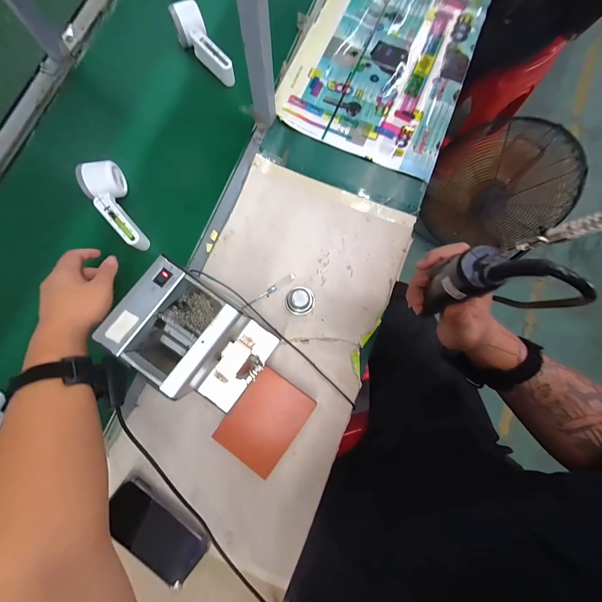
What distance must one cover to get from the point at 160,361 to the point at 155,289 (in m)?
0.133

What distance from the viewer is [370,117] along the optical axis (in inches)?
21.05

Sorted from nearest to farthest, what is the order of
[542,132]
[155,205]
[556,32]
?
[155,205] → [556,32] → [542,132]

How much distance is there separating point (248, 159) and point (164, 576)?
71.2 cm

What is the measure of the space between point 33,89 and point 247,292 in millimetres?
598

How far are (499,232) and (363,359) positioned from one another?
1.019 metres

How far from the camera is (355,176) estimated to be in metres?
0.519

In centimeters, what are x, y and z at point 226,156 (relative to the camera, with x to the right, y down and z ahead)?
(-16.2, -31.5, 57.5)

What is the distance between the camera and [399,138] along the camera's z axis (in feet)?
1.733

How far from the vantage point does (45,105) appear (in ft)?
1.723

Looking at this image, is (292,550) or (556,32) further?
(556,32)

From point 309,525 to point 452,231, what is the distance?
119.3 cm

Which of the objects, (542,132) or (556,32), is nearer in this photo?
(556,32)

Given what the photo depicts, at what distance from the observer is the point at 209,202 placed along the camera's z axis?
57.3 cm

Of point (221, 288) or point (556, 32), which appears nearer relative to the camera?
point (221, 288)

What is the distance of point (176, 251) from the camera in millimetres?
516

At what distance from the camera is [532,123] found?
0.906m

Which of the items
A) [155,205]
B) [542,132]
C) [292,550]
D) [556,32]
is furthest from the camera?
[542,132]

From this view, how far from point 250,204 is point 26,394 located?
39.3cm

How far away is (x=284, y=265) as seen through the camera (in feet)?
1.582

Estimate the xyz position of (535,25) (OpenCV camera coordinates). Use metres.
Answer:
(0.680, -0.799, 0.763)

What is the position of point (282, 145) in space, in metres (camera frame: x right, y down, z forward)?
(-0.036, -0.305, 0.516)

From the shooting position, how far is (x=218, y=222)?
47.7cm
